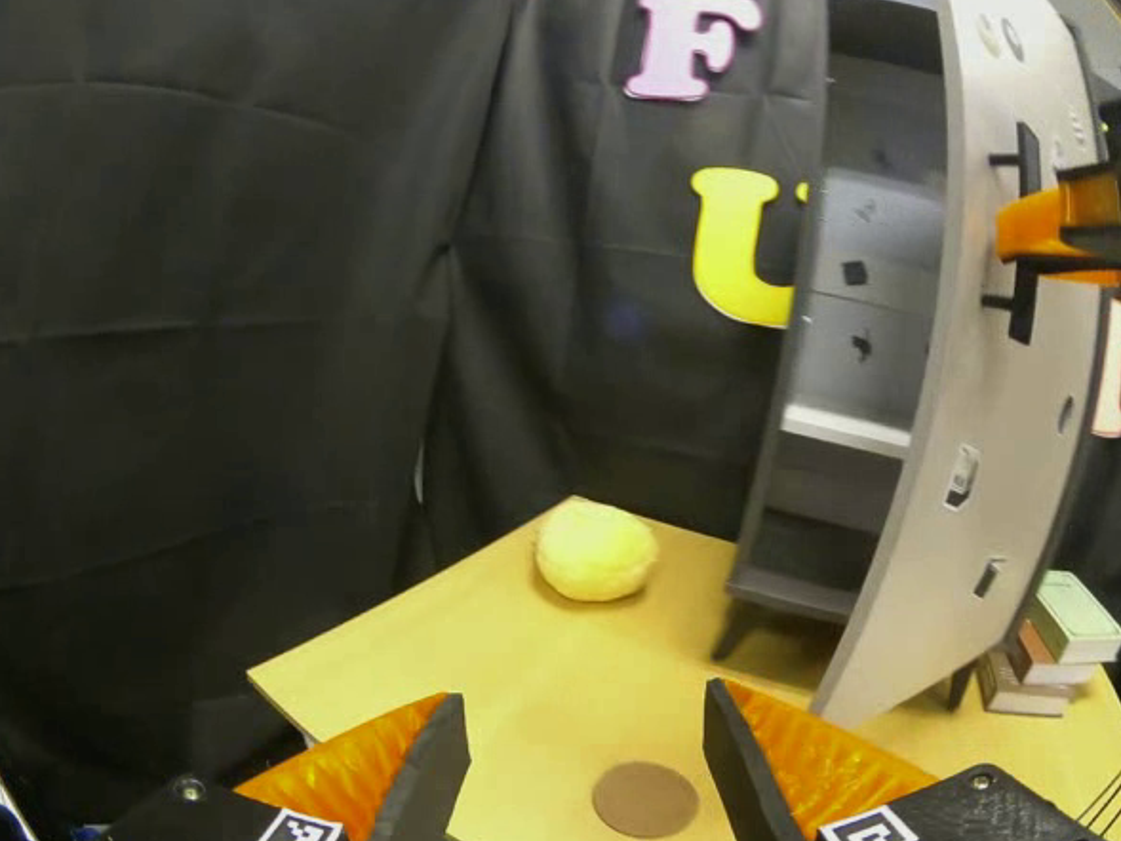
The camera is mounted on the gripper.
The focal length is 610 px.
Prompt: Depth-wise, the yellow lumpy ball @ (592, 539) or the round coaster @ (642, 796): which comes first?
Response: round coaster

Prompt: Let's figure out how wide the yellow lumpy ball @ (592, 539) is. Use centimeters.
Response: 16

